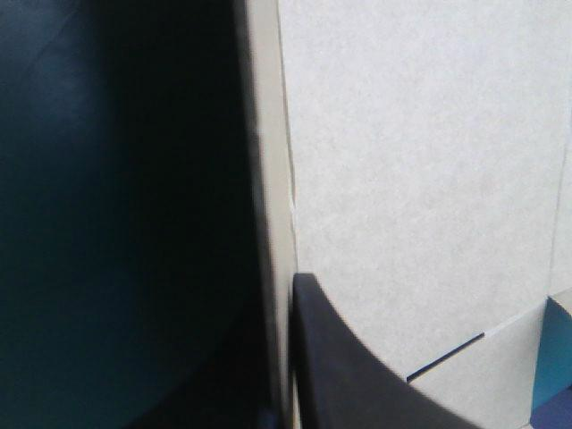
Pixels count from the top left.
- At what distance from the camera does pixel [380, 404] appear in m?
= 0.063
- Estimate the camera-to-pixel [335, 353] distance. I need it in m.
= 0.079
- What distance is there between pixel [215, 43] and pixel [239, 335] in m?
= 0.086
